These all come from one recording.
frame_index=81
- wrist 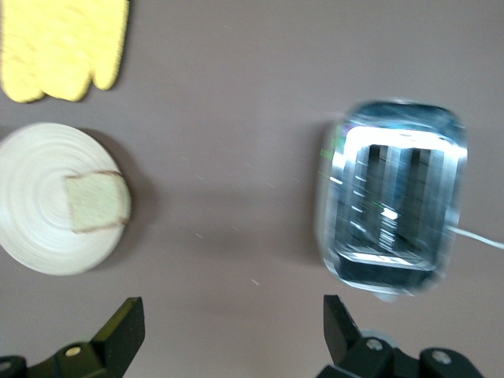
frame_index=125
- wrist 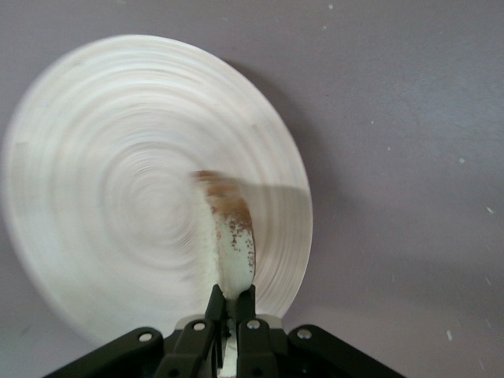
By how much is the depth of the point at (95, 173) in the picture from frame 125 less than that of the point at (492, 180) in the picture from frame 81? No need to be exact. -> 24 centimeters
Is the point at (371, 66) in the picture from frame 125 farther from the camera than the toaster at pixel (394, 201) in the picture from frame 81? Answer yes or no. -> No
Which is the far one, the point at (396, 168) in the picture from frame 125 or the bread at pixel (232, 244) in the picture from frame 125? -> The point at (396, 168) in the picture from frame 125
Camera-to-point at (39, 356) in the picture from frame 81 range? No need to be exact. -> Approx. 68 centimeters
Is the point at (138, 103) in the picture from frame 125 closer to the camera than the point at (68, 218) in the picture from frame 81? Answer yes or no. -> Yes
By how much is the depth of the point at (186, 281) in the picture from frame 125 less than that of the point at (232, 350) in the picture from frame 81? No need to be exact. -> 33 centimeters
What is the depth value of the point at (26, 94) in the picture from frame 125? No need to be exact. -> Approx. 31 centimeters
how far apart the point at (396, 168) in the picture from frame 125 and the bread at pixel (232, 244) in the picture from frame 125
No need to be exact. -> Approx. 17 centimeters
